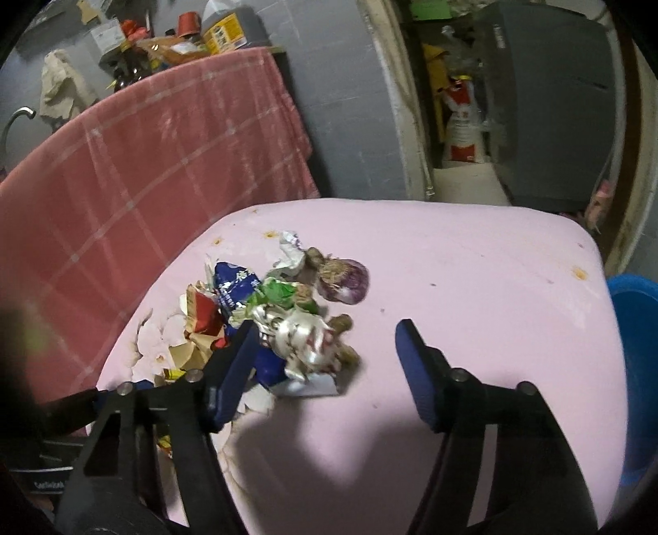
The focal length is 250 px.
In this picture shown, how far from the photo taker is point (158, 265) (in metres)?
0.297

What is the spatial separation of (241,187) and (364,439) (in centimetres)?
40.7

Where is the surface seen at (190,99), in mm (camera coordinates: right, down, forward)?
(-197, -239, 279)

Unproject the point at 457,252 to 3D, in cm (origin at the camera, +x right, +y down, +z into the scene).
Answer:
(9.8, -0.7, 16.7)

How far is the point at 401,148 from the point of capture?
53.7cm

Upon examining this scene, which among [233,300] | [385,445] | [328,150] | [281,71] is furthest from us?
[328,150]

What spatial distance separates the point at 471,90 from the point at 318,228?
4.599 ft

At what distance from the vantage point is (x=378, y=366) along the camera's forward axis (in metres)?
0.129

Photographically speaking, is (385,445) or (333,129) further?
(333,129)

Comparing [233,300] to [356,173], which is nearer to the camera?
[233,300]

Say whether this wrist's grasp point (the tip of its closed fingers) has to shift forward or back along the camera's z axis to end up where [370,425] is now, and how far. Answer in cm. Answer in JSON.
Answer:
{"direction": "back", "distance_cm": 2.5}

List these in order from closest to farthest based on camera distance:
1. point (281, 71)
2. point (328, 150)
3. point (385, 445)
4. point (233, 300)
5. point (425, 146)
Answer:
point (385, 445) < point (233, 300) < point (281, 71) < point (425, 146) < point (328, 150)

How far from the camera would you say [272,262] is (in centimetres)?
22.6

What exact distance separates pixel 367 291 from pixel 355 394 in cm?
7.3

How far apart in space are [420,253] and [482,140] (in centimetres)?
140.4

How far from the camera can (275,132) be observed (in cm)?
44.9

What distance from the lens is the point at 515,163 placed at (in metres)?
0.711

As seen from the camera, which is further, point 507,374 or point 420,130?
point 420,130

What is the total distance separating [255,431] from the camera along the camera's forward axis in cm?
11.0

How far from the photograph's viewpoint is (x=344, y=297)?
0.568ft

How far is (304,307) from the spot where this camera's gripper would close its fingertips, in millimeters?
26

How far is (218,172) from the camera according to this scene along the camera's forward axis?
36.0 cm

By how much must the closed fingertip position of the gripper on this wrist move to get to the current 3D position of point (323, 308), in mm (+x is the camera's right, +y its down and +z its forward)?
(-1, -3, 48)

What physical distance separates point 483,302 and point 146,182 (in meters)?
0.373

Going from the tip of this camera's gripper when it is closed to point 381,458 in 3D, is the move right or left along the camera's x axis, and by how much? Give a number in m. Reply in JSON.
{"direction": "right", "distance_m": 0.025}

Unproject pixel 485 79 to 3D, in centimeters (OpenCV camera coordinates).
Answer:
(79.2, -89.1, 80.2)

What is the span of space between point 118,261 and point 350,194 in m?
0.586
